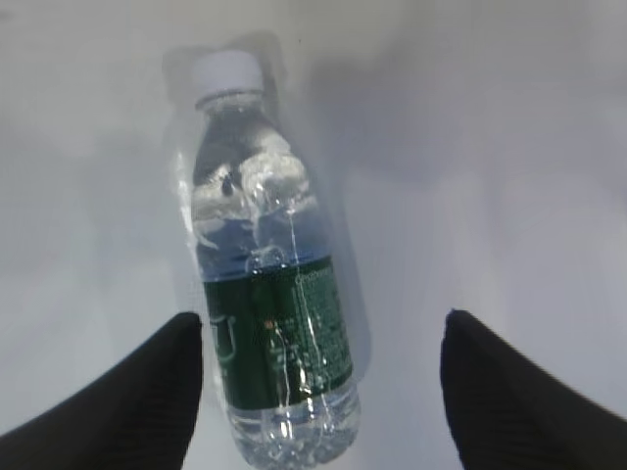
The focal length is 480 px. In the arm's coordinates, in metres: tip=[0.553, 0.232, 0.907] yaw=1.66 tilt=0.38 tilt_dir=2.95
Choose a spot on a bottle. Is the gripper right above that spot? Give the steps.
Bottle: pixel (265, 252)
Going straight down, the gripper lands at: (298, 291)
Gap right in the image ≈ -0.014 m
Gap up in the image ≈ 0.016 m
Image right, in the arm's axes = (cos(yaw), sin(yaw)) = (cos(1.66), sin(1.66)) = (-0.089, 0.996)
Image up, in the arm's axes = (-sin(yaw), cos(yaw)) = (-0.996, -0.089)
Move = gap right * image right + gap up * image up = -0.014 * (-0.089, 0.996) + 0.016 * (-0.996, -0.089) = (-0.015, -0.015) m
New position = tip + move = (0.553, 0.232) + (-0.015, -0.015) = (0.538, 0.217) m
Length of the move = sqrt((-0.015)^2 + (-0.015)^2) = 0.021 m
Lined up (within 0.02 m)? 0.021 >= 0.02, so no
